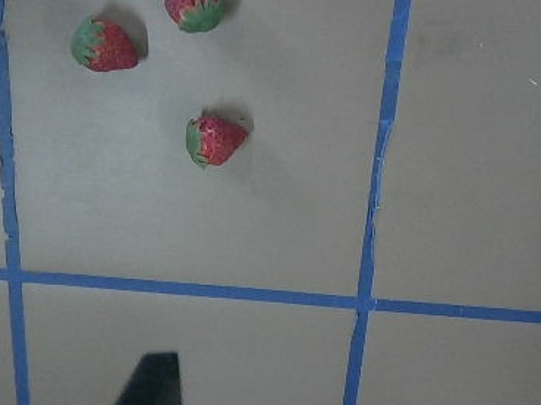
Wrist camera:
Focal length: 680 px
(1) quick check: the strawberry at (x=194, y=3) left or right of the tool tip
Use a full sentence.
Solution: From the hand's current position, the strawberry at (x=194, y=3) is to the left.
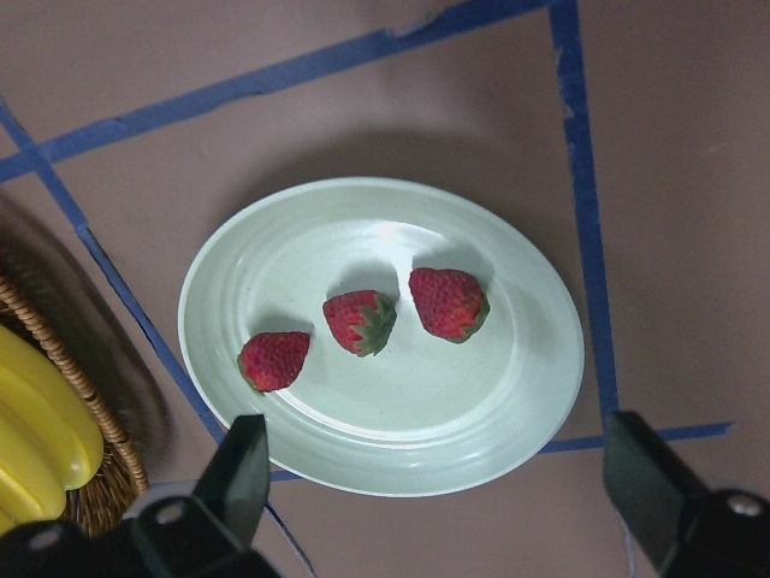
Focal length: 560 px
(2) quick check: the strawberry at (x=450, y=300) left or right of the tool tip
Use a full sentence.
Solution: From the hand's current position, the strawberry at (x=450, y=300) is to the right.
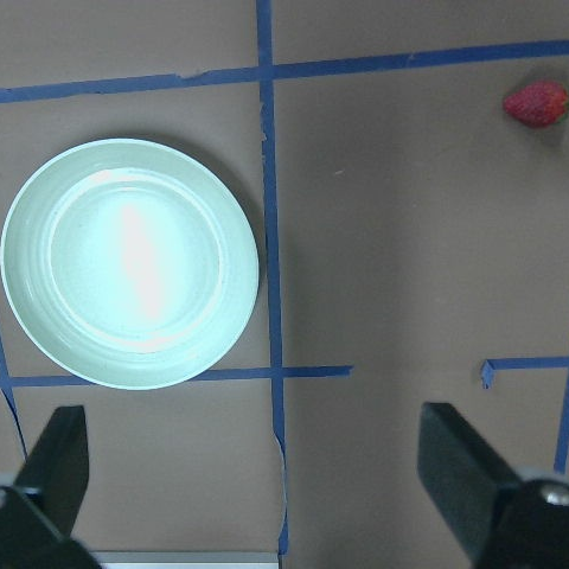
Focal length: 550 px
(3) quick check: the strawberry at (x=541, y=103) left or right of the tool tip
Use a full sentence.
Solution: From the hand's current position, the strawberry at (x=541, y=103) is to the right.
